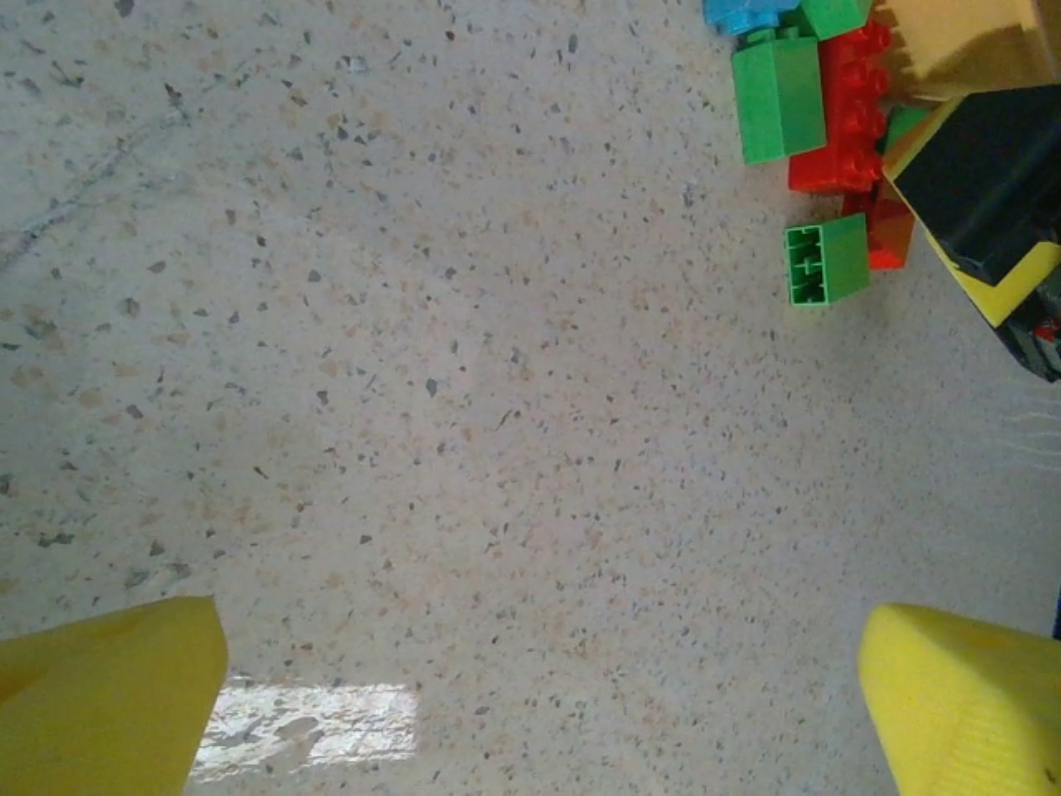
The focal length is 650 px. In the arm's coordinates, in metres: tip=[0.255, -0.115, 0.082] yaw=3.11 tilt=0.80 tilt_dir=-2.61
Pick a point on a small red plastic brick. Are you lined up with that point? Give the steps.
Small red plastic brick: pixel (846, 166)
Spot straight below the gripper: (333, 527)
Offset right in the picture ≈ 0.198 m
Offset up in the picture ≈ 0.110 m
Picture right, in the arm's axes = (cos(yaw), sin(yaw)) = (cos(3.11), sin(3.11)) = (-1.000, 0.032)
Picture up, in the arm's axes = (-sin(yaw), cos(yaw)) = (-0.032, -1.000)
Move = offset right × picture right + offset up × picture up = 0.198 × (-1.000, 0.032) + 0.110 × (-0.032, -1.000) = (-0.202, -0.104) m
Goal = tip + move = (0.255, -0.115) + (-0.202, -0.104) = (0.053, -0.219) m
Distance to move = √((-0.202)² + (-0.104)²) = 0.227 m
Lined up (within 0.02 m)? 0.227 ≥ 0.02, so no
